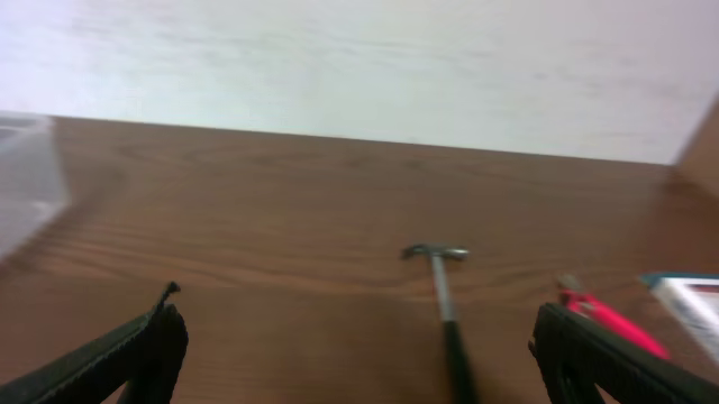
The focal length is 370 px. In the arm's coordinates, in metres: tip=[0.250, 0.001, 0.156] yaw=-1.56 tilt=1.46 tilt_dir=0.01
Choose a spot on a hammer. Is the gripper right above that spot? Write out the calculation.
Hammer: pixel (440, 251)
Spot straight below the gripper: below the image
Offset right in the image: about 0.094 m
Offset up in the image: about 0.233 m
Image right, in the arm's axes = (cos(yaw), sin(yaw)) = (cos(-1.56), sin(-1.56)) = (0.011, -1.000)
Image up, in the arm's axes = (-sin(yaw), cos(yaw)) = (1.000, 0.011)
Move = offset right * image right + offset up * image up = 0.094 * (0.011, -1.000) + 0.233 * (1.000, 0.011) = (0.234, -0.091) m
Goal = tip + move = (0.250, 0.001) + (0.234, -0.091) = (0.484, -0.090) m
Length of the move = sqrt(0.234^2 + (-0.091)^2) = 0.251 m
Lined up (within 0.02 m)? 0.251 >= 0.02, so no
